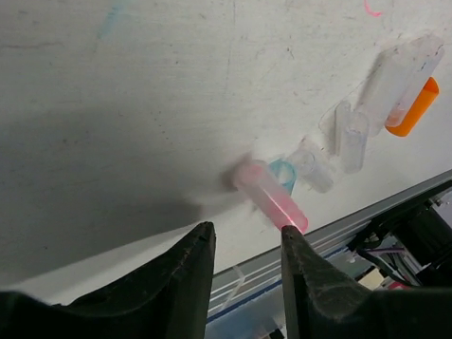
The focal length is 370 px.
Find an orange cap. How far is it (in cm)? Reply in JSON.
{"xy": [414, 109], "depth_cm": 17.1}
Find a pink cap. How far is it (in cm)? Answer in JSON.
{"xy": [269, 197], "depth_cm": 13.8}
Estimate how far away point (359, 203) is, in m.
0.30
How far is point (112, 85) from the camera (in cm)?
7.8
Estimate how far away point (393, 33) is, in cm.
12.6
